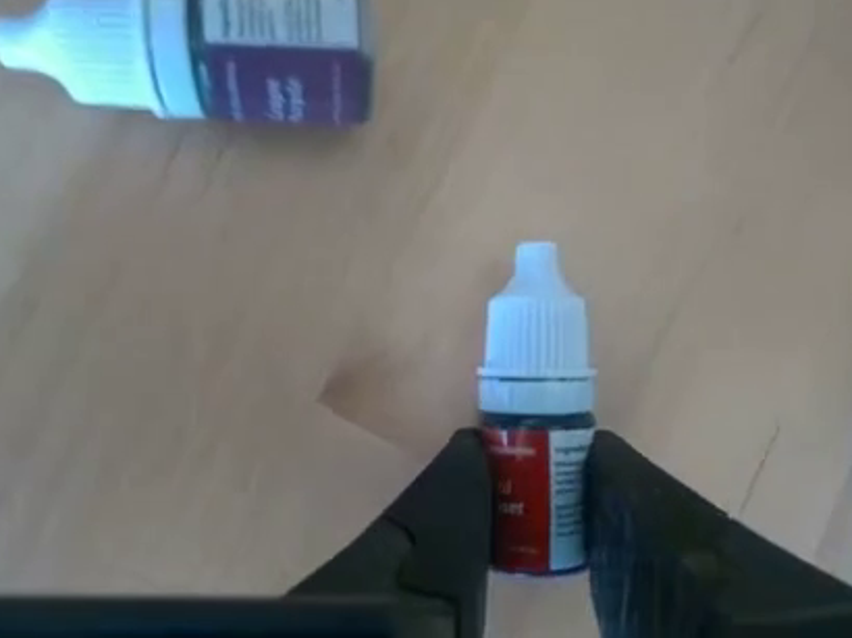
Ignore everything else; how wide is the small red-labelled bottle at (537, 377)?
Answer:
1.7 centimetres
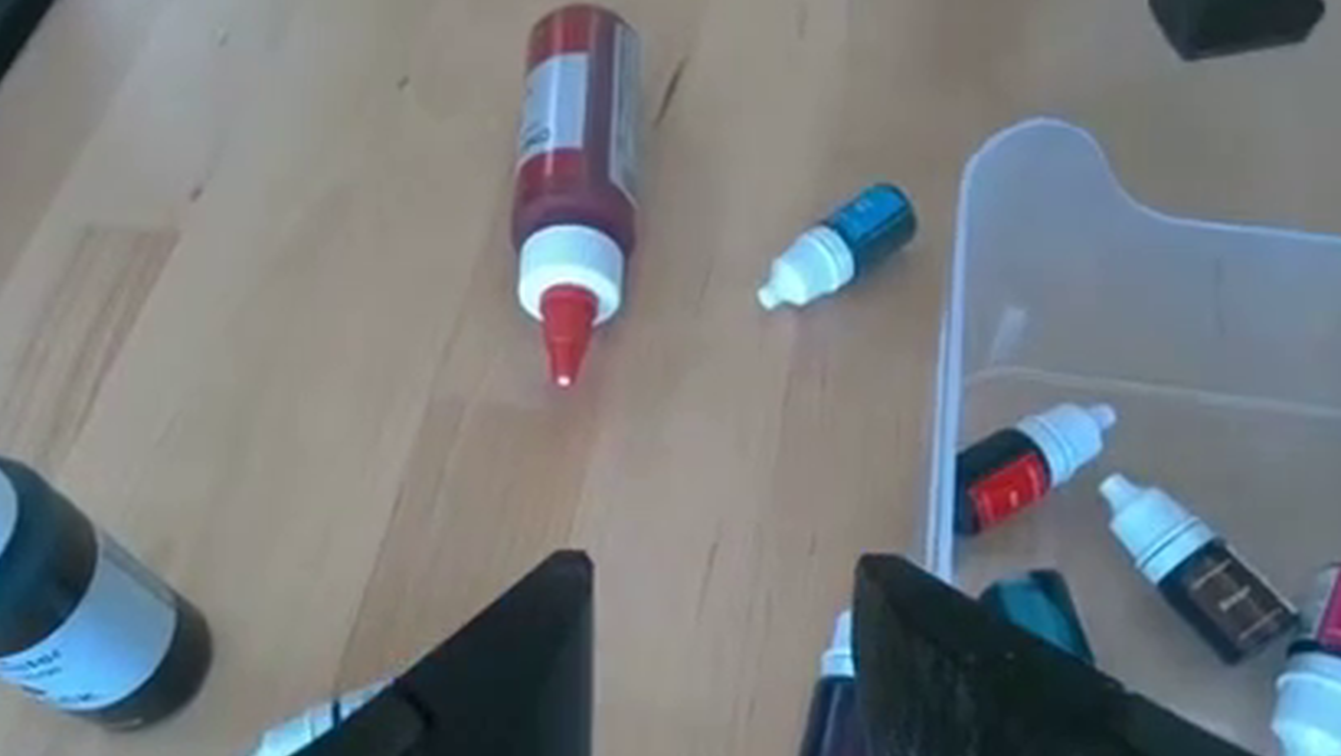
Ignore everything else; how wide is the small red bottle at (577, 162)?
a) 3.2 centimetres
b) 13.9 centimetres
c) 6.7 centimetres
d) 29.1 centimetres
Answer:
a
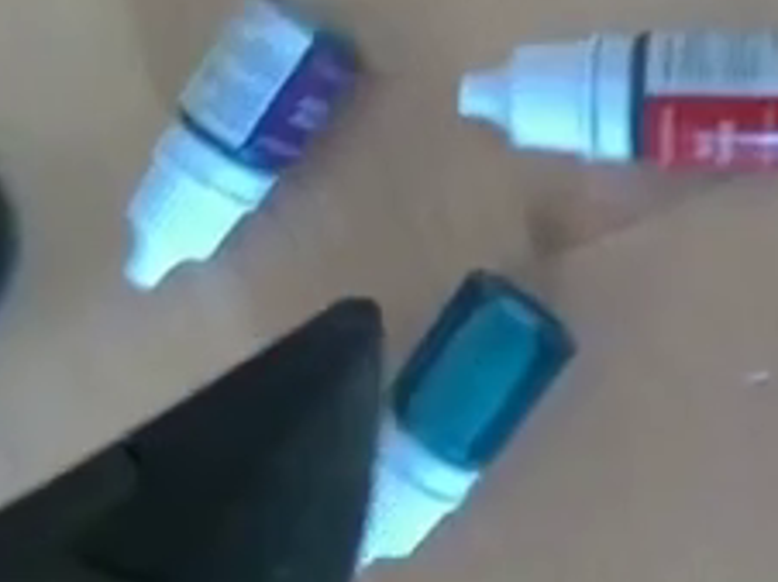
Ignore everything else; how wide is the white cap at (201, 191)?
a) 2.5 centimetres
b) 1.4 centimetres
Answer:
b
